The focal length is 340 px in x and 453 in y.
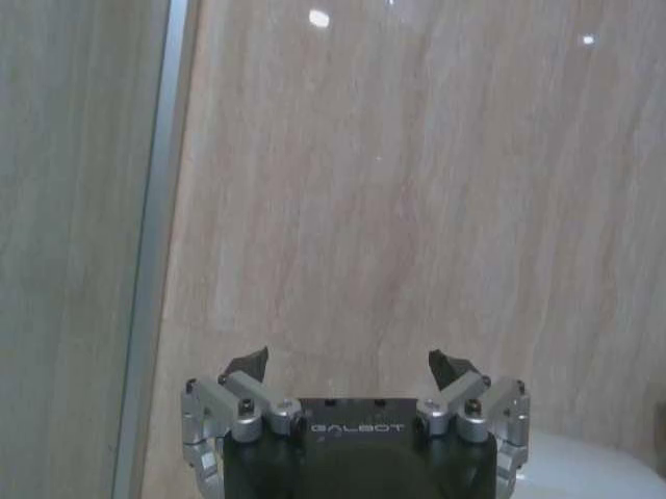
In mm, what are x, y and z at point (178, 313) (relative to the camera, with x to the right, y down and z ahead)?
(-246, 68, 532)

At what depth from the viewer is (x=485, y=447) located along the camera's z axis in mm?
127

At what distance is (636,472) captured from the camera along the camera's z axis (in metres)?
0.49

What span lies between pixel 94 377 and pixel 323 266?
1.155 feet

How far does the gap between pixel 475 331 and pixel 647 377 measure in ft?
1.20

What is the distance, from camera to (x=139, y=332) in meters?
0.49

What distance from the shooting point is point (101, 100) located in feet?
1.53

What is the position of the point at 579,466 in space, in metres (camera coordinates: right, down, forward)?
(0.338, 0.219, 0.464)

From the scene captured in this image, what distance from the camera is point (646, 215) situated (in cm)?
61.7

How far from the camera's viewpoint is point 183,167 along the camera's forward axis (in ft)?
1.73

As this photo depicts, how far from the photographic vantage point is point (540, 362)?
0.62 m

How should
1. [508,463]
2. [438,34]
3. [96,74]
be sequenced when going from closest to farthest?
[508,463]
[96,74]
[438,34]

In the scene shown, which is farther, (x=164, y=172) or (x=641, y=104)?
(x=641, y=104)

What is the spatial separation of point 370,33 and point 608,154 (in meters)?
0.45

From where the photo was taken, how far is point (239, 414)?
0.447ft

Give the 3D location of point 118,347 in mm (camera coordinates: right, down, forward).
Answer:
(-310, 99, 483)

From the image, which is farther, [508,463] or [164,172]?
[164,172]

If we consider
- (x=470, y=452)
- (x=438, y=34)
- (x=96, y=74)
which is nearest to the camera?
(x=470, y=452)

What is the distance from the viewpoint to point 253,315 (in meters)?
0.55

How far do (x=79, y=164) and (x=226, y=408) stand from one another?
18.57 inches

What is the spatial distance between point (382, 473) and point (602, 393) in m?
0.73

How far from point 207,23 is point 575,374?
2.612 feet

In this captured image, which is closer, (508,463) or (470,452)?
(470,452)
